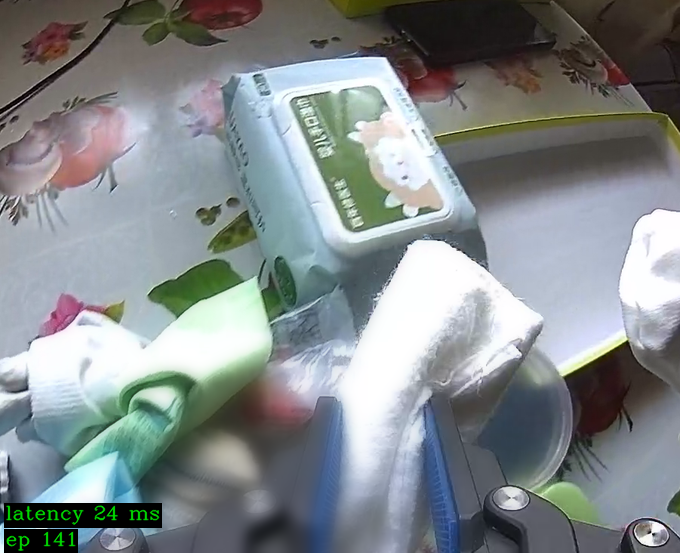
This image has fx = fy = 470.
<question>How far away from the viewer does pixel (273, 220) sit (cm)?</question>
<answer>21.3</answer>
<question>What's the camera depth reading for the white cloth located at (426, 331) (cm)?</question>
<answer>12.0</answer>
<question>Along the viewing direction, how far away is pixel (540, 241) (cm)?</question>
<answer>28.4</answer>
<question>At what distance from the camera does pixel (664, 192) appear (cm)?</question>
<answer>33.5</answer>
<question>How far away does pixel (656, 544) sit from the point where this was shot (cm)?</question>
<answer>5.5</answer>
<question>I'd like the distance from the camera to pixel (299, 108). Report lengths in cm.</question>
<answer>21.2</answer>
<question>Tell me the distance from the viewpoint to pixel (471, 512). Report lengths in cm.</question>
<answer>7.3</answer>
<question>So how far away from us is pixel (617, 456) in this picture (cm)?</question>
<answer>24.1</answer>
